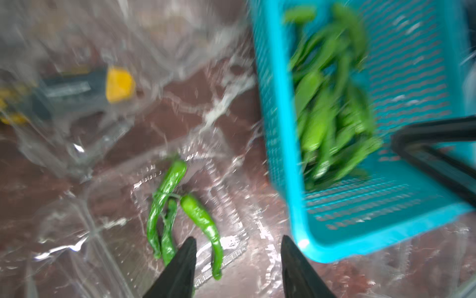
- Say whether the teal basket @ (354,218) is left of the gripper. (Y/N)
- N.
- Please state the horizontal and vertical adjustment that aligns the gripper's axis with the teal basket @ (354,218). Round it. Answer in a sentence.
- The sideways and vertical offset from the gripper's axis to the teal basket @ (354,218) is 12 centimeters right and 4 centimeters down.
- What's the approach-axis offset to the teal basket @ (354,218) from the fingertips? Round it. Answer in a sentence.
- The remaining forward travel before the fingers are even with the teal basket @ (354,218) is 6 centimeters.
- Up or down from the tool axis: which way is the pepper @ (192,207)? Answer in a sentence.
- For pointing at the pepper @ (192,207), the required vertical shift in the gripper's own frame is down.
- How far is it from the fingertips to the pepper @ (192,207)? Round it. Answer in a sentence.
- The distance from the fingertips to the pepper @ (192,207) is 11 centimeters.
